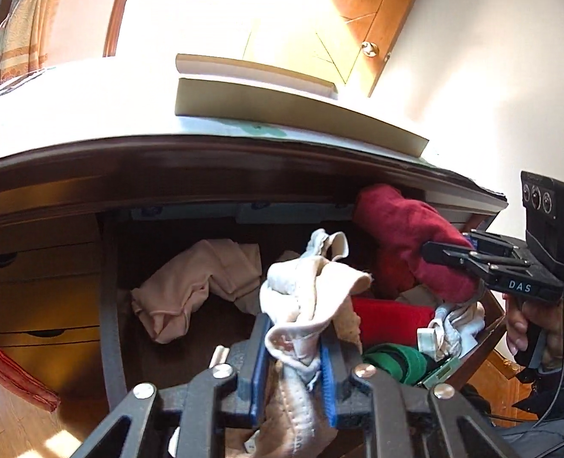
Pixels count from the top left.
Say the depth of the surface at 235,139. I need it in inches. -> That's 6.2 inches.
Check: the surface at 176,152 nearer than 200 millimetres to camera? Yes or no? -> Yes
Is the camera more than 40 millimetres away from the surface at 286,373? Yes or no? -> Yes
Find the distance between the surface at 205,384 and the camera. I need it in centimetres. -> The camera is 6.6 centimetres from the surface at 205,384.
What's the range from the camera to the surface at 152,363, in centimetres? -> About 15.0 centimetres from the camera.
